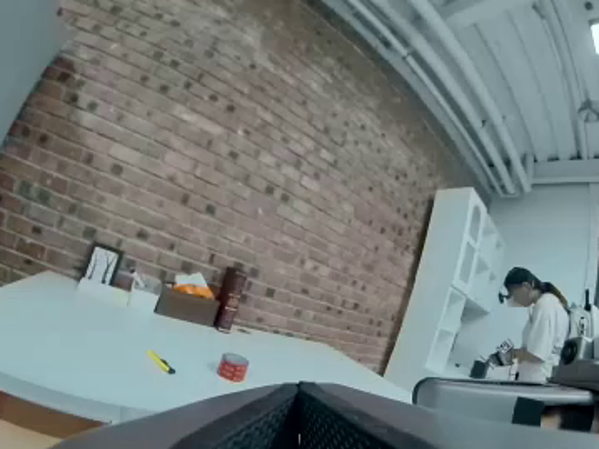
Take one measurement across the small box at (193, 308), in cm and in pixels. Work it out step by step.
True size ≈ 19.8 cm
Edge pixels: (159, 300), (216, 314)
Apparent size = √((216 - 159)² + (314 - 300)²) = 59 px
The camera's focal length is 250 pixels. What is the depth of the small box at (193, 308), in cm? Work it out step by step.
Distance = focal length × true size / apparent size = 250 × 19.8 / 59 = 83.9 cm
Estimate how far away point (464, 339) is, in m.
1.966
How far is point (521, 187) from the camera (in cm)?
205.8
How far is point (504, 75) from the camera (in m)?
1.318
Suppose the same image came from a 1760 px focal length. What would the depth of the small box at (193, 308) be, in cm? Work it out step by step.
Distance = focal length × true size / apparent size = 1760 × 19.8 / 59 = 590.6 cm
